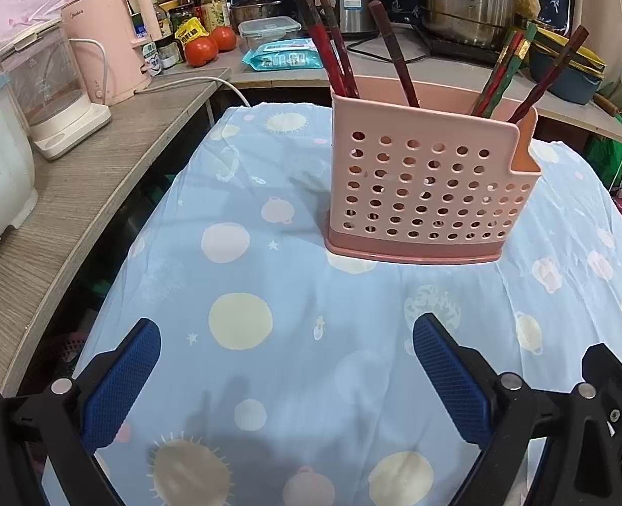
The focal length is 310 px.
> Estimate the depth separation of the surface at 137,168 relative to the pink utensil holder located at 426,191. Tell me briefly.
By about 3.9 inches.
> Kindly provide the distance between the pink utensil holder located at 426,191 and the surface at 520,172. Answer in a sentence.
It's about 3.2 inches.
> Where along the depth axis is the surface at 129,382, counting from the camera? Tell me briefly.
Roughly 3.2 inches.
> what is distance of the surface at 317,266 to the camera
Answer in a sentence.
It's 10.9 inches away.
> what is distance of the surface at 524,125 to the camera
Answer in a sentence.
The surface at 524,125 sits about 8.6 inches away.
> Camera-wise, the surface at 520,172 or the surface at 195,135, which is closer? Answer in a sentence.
The surface at 520,172 is closer to the camera.
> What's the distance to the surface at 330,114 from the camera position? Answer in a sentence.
The depth is 17.7 inches.
